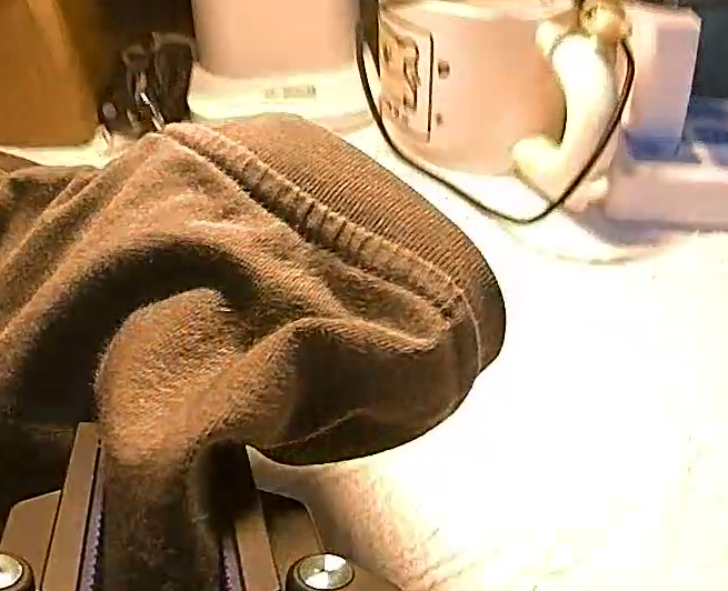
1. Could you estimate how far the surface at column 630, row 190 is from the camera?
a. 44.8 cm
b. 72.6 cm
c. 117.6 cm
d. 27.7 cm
d.
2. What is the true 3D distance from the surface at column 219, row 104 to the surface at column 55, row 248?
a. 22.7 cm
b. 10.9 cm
a.
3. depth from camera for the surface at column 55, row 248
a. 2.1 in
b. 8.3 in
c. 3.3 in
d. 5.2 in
d.
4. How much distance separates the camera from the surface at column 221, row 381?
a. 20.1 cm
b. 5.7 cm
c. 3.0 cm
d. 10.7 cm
d.
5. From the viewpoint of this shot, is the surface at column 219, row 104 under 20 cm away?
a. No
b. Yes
a.
